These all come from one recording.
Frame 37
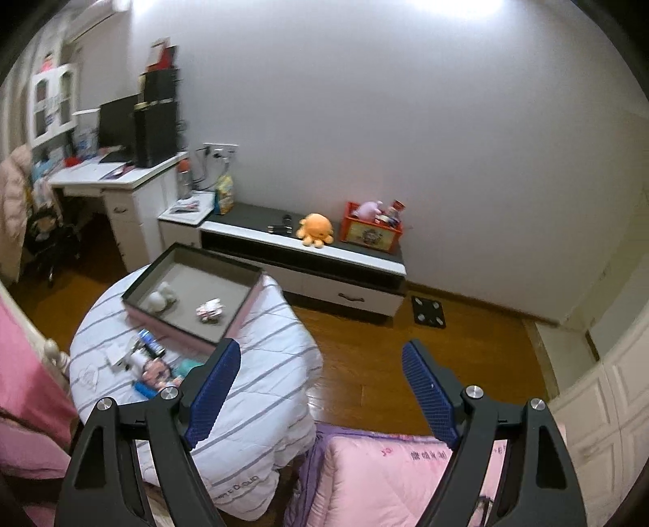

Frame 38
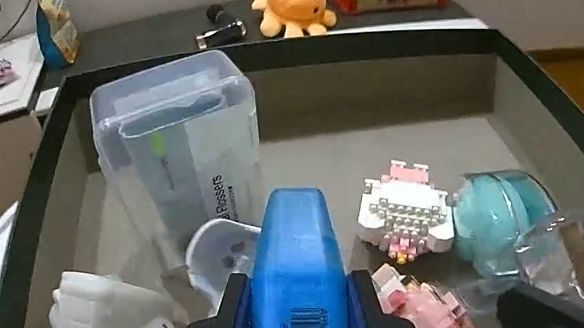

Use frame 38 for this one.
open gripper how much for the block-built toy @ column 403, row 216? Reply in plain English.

The block-built toy @ column 403, row 216 has a width of 4.2 centimeters.

